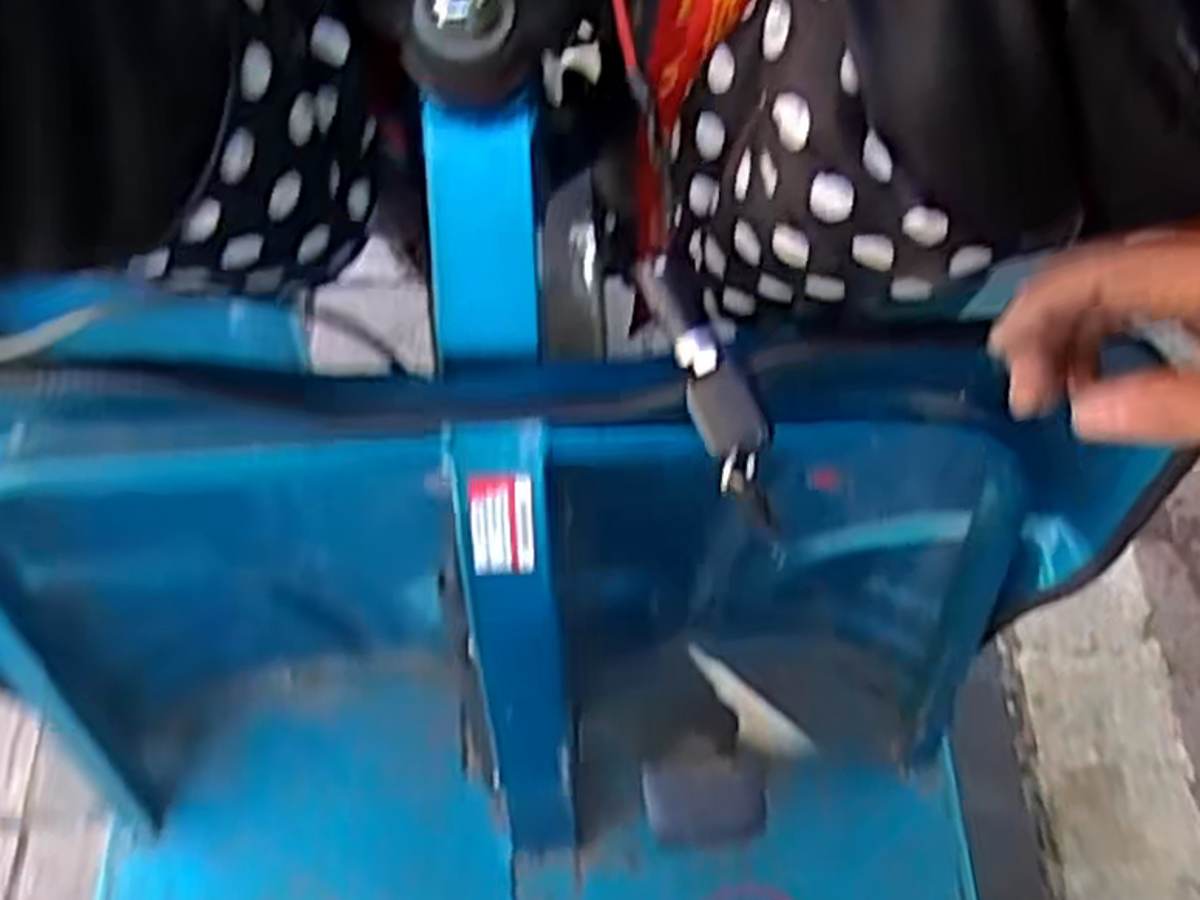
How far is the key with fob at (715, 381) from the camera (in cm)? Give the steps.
Endpoints: (658, 257), (775, 538)
Real size ~ 12.8 cm
Apparent size = sqrt((775 - 658)**2 + (538 - 257)**2) = 304 px
Focal length ~ 1140 px
Depth = focal length * real size / apparent size = 1140 * 12.8 / 304 = 48.0 cm
